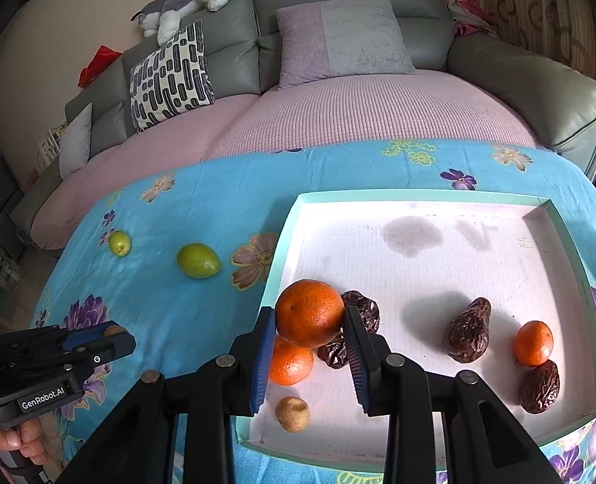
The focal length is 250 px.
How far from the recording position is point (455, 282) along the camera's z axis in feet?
0.596

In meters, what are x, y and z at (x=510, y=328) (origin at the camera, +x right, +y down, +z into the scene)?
(0.172, 0.069, 0.139)

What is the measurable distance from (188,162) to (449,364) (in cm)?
61.0

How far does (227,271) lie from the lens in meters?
0.257

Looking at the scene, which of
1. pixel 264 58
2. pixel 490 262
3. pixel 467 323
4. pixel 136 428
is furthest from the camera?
pixel 264 58

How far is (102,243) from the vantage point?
0.363 meters

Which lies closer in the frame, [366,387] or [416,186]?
[366,387]

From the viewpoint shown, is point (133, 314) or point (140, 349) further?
point (133, 314)

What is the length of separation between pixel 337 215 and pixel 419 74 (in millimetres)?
611

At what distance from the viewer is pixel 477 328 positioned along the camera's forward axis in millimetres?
126

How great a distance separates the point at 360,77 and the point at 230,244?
592 mm

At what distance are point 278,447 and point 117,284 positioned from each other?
302 millimetres

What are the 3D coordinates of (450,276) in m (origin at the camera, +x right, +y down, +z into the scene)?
(0.132, 0.029, 0.186)

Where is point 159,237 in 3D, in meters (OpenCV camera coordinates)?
(-0.201, -0.008, 0.324)

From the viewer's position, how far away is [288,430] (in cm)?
13.4

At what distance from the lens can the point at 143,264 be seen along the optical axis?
0.983 ft

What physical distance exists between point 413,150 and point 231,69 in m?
0.837

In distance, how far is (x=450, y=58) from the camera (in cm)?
57.8

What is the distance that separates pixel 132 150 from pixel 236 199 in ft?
2.195

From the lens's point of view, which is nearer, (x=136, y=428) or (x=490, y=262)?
(x=136, y=428)

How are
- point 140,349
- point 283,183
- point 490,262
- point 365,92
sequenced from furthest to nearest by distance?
point 365,92 > point 283,183 > point 140,349 > point 490,262

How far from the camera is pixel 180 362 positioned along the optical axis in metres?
0.196

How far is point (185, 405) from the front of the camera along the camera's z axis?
61 mm
